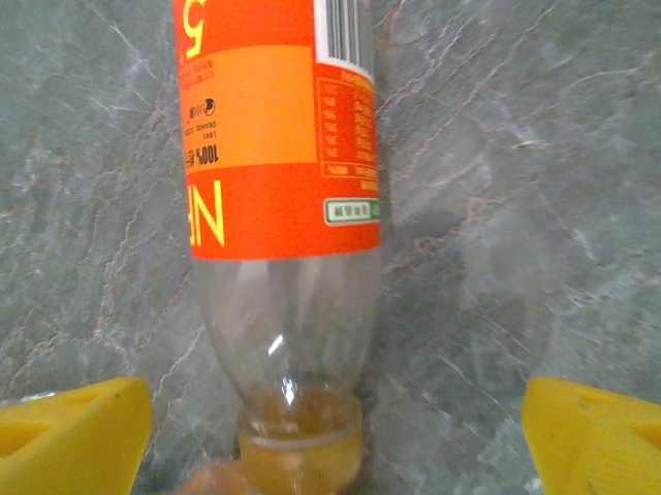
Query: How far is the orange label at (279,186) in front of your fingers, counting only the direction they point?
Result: 2.6 cm more.
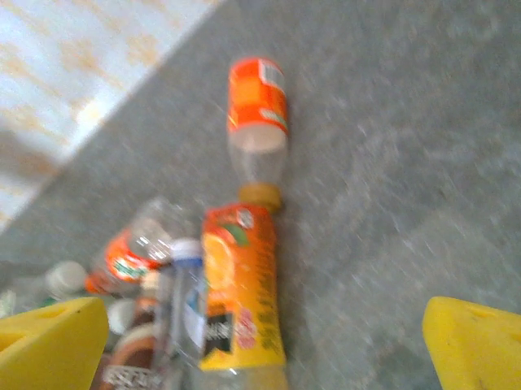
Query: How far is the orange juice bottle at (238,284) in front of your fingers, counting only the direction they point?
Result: 11.4 cm more.
